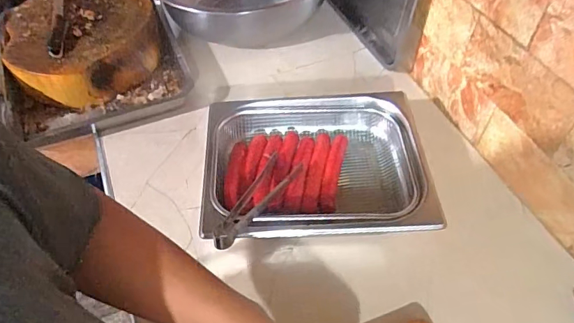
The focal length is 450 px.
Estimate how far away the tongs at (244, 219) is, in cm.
62.7
